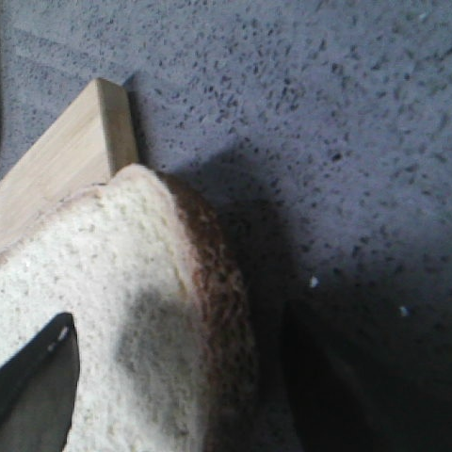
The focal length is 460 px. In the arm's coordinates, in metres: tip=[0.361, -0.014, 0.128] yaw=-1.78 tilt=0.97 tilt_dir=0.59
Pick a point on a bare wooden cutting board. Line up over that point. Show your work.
Bare wooden cutting board: at (88, 145)
Where the gripper would land: (186, 342)
Offset right in the picture ≈ -0.071 m
Offset up in the picture ≈ 0.081 m
Picture right, in the arm's axes = (cos(yaw), sin(yaw)) = (cos(-1.78), sin(-1.78)) = (-0.208, -0.978)
Picture up, in the arm's axes = (-sin(yaw), cos(yaw)) = (0.978, -0.208)
Move = offset right * picture right + offset up * picture up = -0.071 * (-0.208, -0.978) + 0.081 * (0.978, -0.208) = (0.094, 0.053) m
Target = tip + move = (0.361, -0.014) + (0.094, 0.053) = (0.455, 0.039) m
Distance to move = sqrt(0.094^2 + 0.053^2) = 0.108 m
Lined up to begin with (within 0.02 m)? 0.108 >= 0.02, so no
